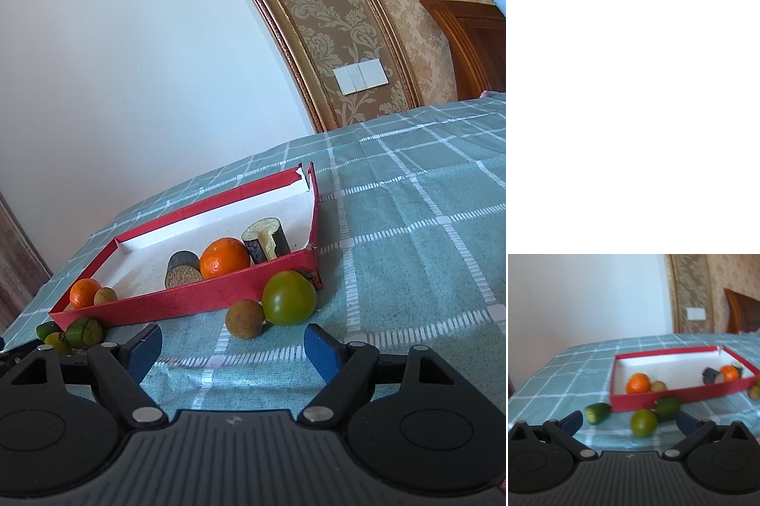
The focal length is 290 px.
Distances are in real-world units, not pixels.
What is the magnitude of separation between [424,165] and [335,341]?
0.966 feet

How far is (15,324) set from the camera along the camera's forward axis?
42.9cm

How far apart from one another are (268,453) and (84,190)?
1.133m

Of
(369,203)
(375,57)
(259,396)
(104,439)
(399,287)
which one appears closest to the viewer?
(104,439)

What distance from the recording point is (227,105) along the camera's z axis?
0.852m

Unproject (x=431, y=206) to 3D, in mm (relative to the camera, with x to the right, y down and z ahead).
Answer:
(162, -43, 226)

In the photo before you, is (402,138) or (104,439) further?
(402,138)

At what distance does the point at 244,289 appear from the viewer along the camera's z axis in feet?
0.690

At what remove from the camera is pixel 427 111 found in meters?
0.480

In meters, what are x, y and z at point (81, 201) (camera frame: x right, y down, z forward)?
(-0.650, -0.201, 0.962)

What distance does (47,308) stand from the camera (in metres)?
0.412

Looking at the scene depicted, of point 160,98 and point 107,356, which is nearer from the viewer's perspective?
point 107,356

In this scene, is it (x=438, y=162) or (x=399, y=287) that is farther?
(x=438, y=162)

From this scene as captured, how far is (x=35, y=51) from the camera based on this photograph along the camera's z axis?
0.676 meters

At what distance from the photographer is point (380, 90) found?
0.763 metres

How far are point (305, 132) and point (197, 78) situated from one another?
0.397 meters

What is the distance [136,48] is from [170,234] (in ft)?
2.548

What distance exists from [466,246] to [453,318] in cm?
7.0

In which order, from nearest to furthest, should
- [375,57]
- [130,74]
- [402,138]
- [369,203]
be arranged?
[369,203] → [402,138] → [375,57] → [130,74]

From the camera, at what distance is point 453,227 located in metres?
0.192

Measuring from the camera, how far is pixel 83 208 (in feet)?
3.195

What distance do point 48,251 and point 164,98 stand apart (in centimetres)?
80.6

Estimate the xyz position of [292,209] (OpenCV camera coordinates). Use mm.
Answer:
(45, -49, 327)
